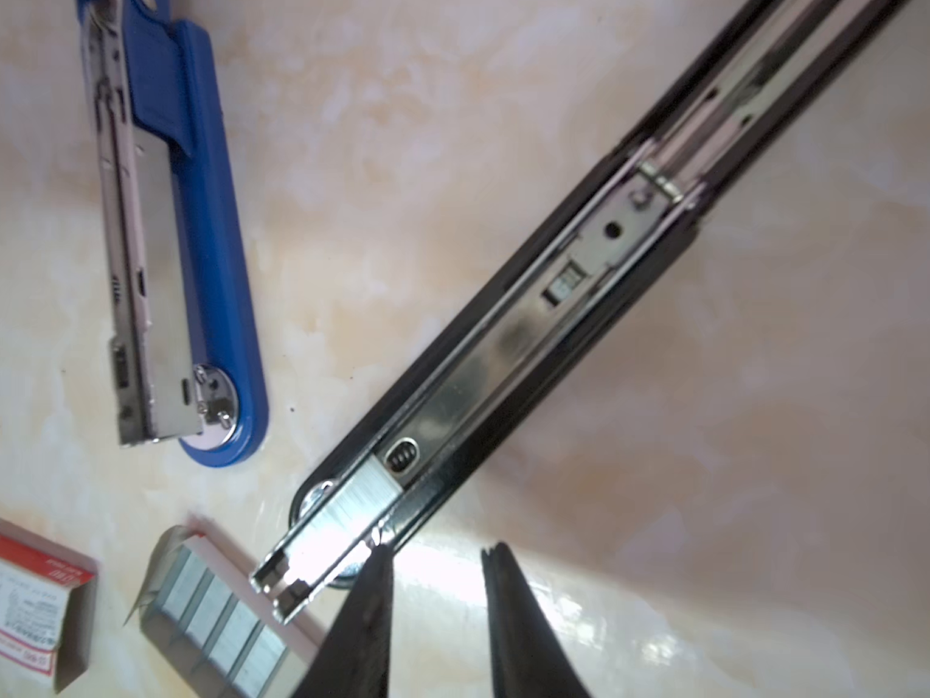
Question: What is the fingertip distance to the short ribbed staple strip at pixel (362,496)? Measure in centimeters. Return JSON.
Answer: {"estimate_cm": 2.3}

